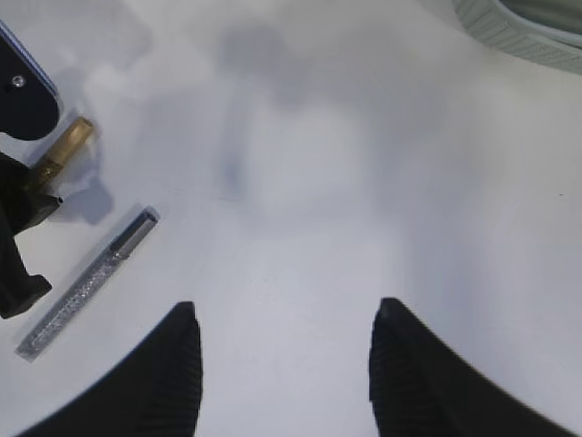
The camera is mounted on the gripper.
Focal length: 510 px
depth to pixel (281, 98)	0.326 metres
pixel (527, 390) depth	0.336 metres
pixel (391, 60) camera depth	0.320 metres
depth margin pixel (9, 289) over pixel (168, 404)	0.171 metres
